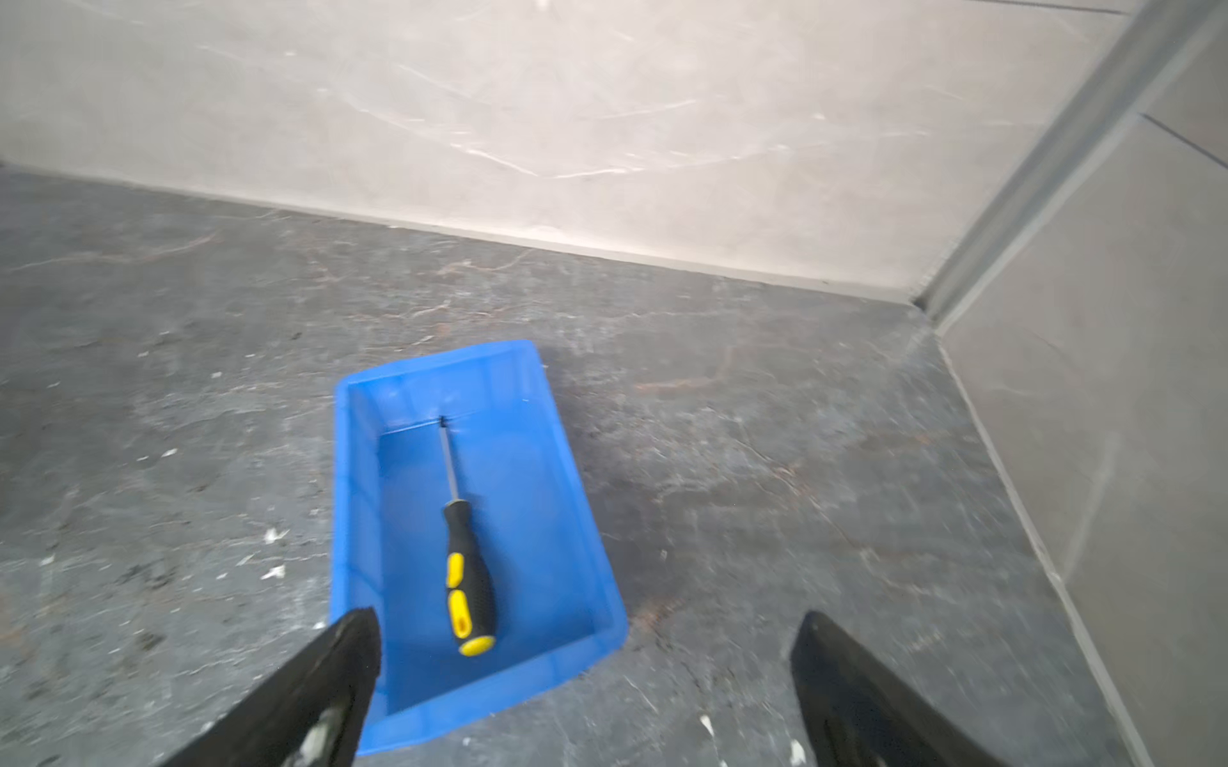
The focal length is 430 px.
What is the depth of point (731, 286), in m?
0.455
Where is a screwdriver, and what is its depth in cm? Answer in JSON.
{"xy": [471, 595], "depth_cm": 23.7}
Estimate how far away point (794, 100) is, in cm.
37.3
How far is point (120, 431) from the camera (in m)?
0.318
